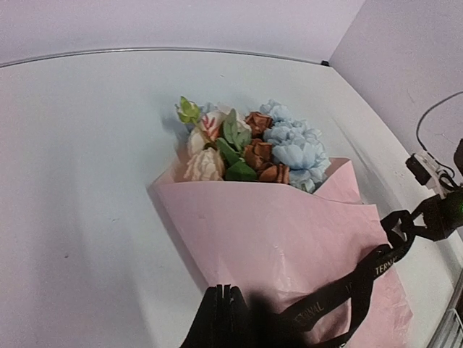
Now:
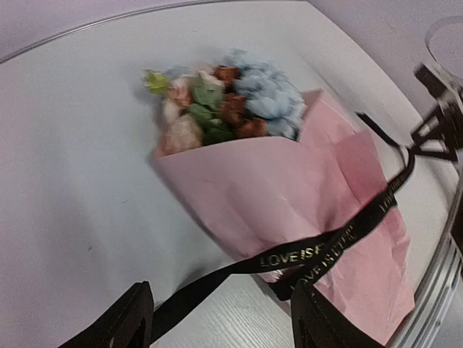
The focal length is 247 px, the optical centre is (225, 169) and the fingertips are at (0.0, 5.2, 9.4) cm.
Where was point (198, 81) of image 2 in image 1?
[230, 118]
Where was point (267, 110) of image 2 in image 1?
[293, 158]
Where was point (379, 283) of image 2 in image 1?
out of view
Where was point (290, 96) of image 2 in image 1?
[318, 153]
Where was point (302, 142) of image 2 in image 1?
[320, 197]
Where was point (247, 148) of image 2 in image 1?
[261, 193]
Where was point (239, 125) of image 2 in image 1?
[262, 168]
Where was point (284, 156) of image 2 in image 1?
[298, 208]
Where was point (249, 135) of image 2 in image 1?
[269, 179]
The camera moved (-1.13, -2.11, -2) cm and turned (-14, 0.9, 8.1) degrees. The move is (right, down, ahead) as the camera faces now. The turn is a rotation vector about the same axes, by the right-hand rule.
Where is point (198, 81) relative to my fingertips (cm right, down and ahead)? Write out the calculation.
Same point in image 1: (230, 118)
Lens distortion: too large to triangulate
Depth ≈ 26.2 cm
Right of the camera ≈ -3.0 cm
Down from the camera ≈ -9.8 cm
Offset = (right, down, depth) - fingertips = (-3.0, -9.8, 26.2) - (0.0, 5.2, 9.4) = (-3.0, -15.0, 16.8) cm
If I closed now, would that point be between the fingertips? no
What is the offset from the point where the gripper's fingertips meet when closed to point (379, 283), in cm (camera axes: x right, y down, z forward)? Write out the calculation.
Same point in image 1: out of view, so can't triangulate
Depth ≈ 24.5 cm
Right of the camera ≈ 19.3 cm
Down from the camera ≈ 14.2 cm
Offset = (right, down, depth) - fingertips = (19.3, 14.2, 24.5) - (0.0, 5.2, 9.4) = (19.3, 9.0, 15.1) cm
If I closed now, would that point be between the fingertips? no
